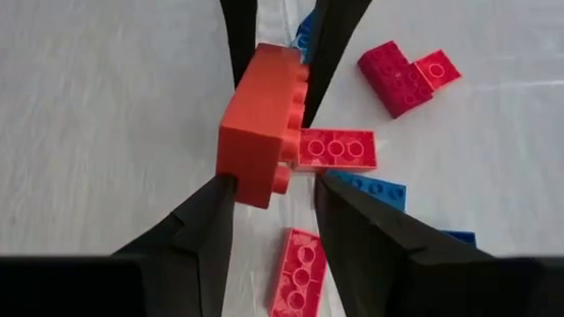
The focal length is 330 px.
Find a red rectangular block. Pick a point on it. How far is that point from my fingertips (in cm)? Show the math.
Where the fingertips would meet: pixel (269, 191), depth ≈ 10.9 cm
Red rectangular block: pixel (336, 149), depth ≈ 26.4 cm
Ahead = object depth - fingertip depth = 26.4 - 10.9 = 15.5 cm
Right of the fingertips ≈ 6.8 cm
Down from the fingertips ≈ -0.7 cm
Total distance = √(ahead² + right² + down²) = √(15.5² + 6.8² + (-0.7)²) = 16.9 cm
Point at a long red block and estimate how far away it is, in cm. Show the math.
Pixel: (300, 285)
Edges: (280, 271), (322, 280)
Size in the image = √((322 - 280)² + (280 - 271)²) = 43 px
Real size ≈ 3.1 cm
Depth = focal length × real size / size in the image = 330 × 3.1 / 43 = 23.8 cm
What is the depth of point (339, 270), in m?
0.086
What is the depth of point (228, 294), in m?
0.252
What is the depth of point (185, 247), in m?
0.063
